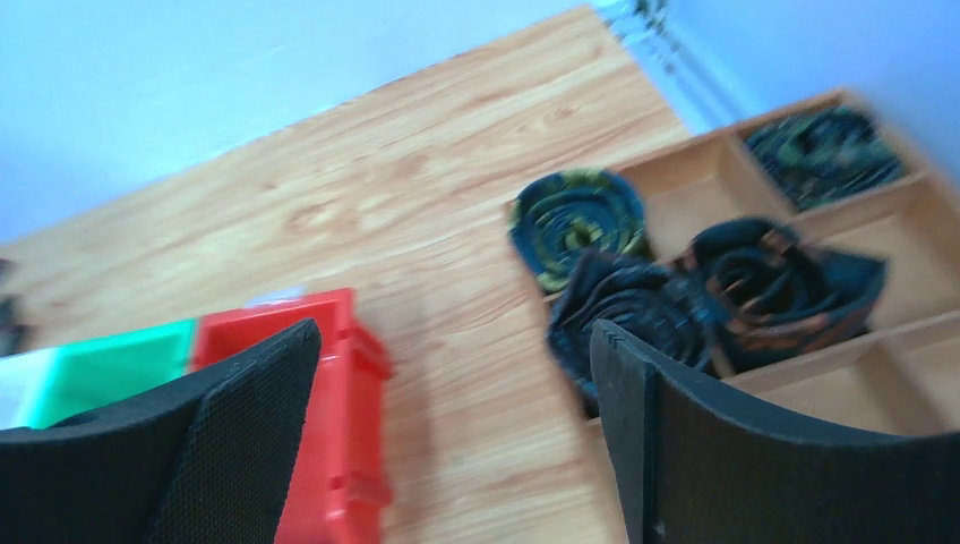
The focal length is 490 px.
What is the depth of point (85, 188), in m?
0.56
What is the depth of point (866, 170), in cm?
29.8
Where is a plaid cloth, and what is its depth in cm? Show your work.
Position in the image: (577, 209)
Edges: (517, 248), (638, 198)
Size in the image = √((638 − 517)² + (248 − 198)²) = 131 px
Actual size ≈ 8.8 cm
Distance from the camera = focal length × actual size / size in the image = 490 × 8.8 / 131 = 32.9 cm
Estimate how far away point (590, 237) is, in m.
0.34
